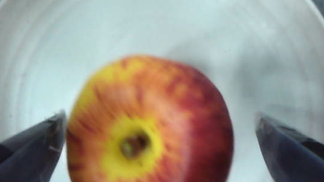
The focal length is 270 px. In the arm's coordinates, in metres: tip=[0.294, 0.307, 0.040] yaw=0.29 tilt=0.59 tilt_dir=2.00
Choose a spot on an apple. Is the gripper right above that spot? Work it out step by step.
Apple: pixel (149, 132)
Spot straight below the gripper: (163, 119)
Error right in the picture ≈ -0.002 m
Error up in the picture ≈ -0.006 m
Picture right, in the arm's axes = (cos(yaw), sin(yaw)) = (cos(0.29), sin(0.29)) = (0.958, 0.286)
Picture up, in the arm's axes = (-sin(yaw), cos(yaw)) = (-0.286, 0.958)
Move = error right · picture right + error up · picture up = -0.002 · (0.958, 0.286) + (-0.006) · (-0.286, 0.958) = (0.000, -0.006) m
New position = tip + move = (0.294, 0.307) + (0.000, -0.006) = (0.294, 0.301) m
Distance to move = √(0.000² + (-0.006)²) = 0.006 m
Lined up (within 0.02 m)? 0.006 < 0.02, so yes
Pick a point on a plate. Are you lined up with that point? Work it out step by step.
Plate: pixel (176, 1)
Spot straight below the gripper: (163, 119)
Error right in the picture ≈ 0.006 m
Error up in the picture ≈ 0.072 m
Picture right, in the arm's axes = (cos(yaw), sin(yaw)) = (cos(0.29), sin(0.29)) = (0.958, 0.286)
Picture up, in the arm's axes = (-sin(yaw), cos(yaw)) = (-0.286, 0.958)
Move = error right · picture right + error up · picture up = 0.006 · (0.958, 0.286) + 0.072 · (-0.286, 0.958) = (-0.015, 0.071) m
New position = tip + move = (0.294, 0.307) + (-0.015, 0.071) = (0.279, 0.378) m
Distance to move = √((-0.015)² + 0.071²) = 0.073 m
Lined up (within 0.02 m)? 0.073 ≥ 0.02, so no
